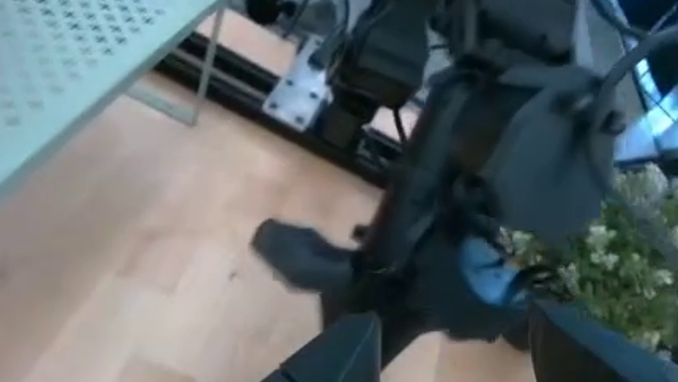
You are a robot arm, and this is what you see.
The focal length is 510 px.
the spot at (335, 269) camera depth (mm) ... 256
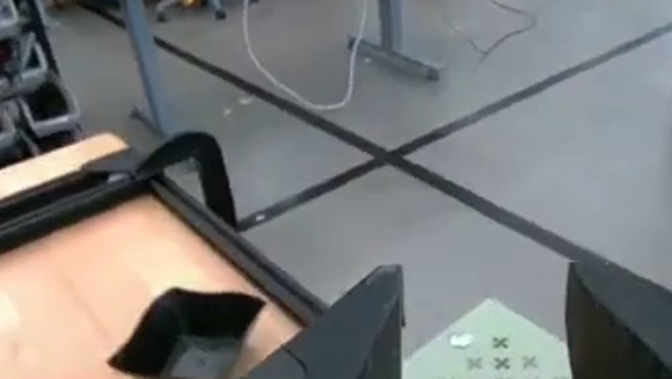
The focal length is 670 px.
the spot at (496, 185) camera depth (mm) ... 2235
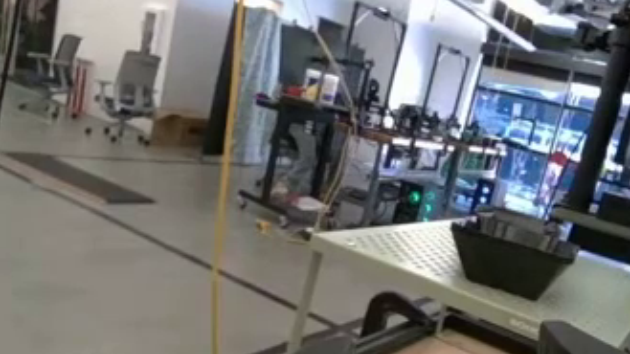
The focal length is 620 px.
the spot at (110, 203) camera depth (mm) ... 4347
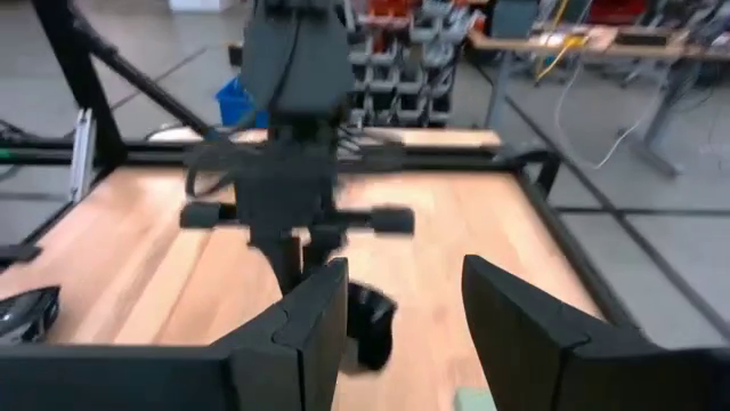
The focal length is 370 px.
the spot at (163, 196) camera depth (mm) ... 592
